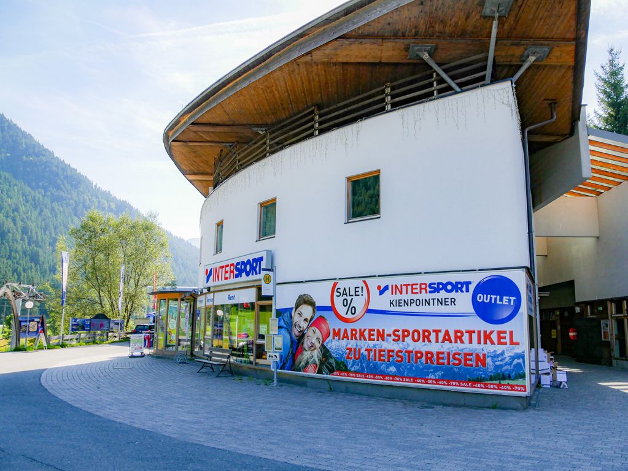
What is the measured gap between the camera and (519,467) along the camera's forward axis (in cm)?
521

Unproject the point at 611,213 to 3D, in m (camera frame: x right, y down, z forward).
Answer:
(10.47, -0.77, 16.77)

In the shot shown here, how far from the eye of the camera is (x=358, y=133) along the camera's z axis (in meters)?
11.7

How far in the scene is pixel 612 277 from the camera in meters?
16.8

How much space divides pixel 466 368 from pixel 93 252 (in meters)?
38.5

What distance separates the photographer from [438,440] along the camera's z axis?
6.39 metres

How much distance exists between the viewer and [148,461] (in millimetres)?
5168

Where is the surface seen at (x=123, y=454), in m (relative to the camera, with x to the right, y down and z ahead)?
(-2.18, 2.50, 5.44)

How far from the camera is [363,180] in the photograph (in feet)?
38.2

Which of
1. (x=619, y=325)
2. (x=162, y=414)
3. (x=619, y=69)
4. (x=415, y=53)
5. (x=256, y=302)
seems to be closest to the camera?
(x=162, y=414)

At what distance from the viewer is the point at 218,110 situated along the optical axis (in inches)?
564

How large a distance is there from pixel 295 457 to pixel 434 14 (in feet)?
27.4

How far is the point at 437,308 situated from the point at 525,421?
2.64 metres

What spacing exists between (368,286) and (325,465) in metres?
5.82

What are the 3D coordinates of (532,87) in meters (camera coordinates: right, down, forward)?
(5.51, -3.74, 11.99)

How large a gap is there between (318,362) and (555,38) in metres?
8.84

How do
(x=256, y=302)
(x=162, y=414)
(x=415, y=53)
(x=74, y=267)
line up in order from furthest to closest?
(x=74, y=267)
(x=256, y=302)
(x=415, y=53)
(x=162, y=414)

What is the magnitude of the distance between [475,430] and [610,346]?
13.6m

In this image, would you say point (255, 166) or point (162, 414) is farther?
point (255, 166)

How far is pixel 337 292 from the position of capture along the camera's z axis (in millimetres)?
11406

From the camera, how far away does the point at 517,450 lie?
5.91 m

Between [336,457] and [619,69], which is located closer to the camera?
[336,457]
